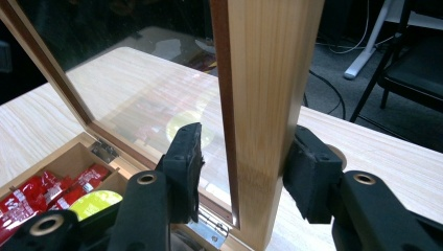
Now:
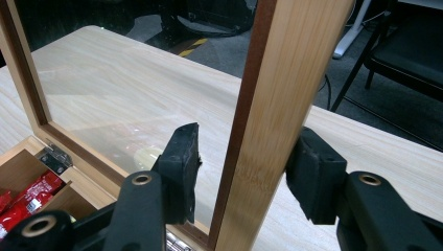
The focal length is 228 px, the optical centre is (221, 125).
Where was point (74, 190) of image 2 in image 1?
[122, 175]
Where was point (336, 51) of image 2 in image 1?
[349, 72]
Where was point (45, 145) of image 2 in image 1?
[95, 140]
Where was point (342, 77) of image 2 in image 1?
[356, 97]
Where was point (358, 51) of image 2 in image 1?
[372, 72]
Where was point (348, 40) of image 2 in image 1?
[361, 61]
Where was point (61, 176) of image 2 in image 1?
[109, 164]
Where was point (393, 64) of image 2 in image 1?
[407, 82]
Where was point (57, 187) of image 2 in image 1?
[105, 175]
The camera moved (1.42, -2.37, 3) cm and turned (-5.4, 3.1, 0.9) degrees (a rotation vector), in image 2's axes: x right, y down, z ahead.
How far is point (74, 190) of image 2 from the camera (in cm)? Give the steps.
Match in image 1: (122, 175)
Lens distortion: small
Corrected for the turn = (122, 175) rotated by (5.4, -3.1, -0.9) degrees = (109, 155)
Parallax in x = 109 − 74 = 35 px
Pixels from centre = 109 − 221 = -112 px
Depth = (focal length × move right − pixels from centre × move ahead) / parallax = (228 × 1.42 − (-112) × 3) / 35 = (323.76 − (-336)) / 35 = 659.76 / 35 = 18.9 cm
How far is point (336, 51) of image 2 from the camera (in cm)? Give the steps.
Match in image 1: (349, 72)
Lens distortion: small
Corrected for the turn = (349, 72) rotated by (5.4, -3.1, -0.9) degrees = (335, 49)
Parallax in y = 49 − 51 = -2 px, too small to triangulate
Depth by eye ≈ 144.4 cm
